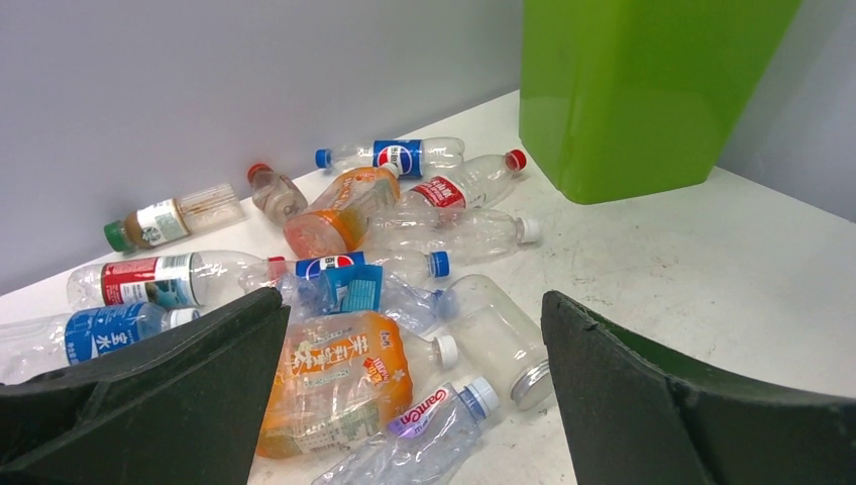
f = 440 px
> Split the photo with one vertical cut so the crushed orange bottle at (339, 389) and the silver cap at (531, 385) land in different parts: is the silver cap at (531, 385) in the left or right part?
Right
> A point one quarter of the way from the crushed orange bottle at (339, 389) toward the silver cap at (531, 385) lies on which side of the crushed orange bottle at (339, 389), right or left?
Right
